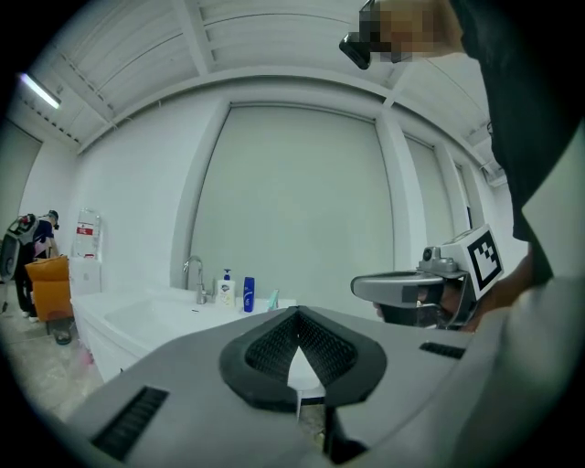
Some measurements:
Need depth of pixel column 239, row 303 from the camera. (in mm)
680 mm
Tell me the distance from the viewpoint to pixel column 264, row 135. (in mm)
1011 mm
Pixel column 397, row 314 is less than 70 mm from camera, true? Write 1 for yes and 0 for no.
0
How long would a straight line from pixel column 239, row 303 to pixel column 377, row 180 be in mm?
1369 mm
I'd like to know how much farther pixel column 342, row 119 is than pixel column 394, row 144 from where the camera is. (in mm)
195 mm
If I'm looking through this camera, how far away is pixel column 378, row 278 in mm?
143 mm
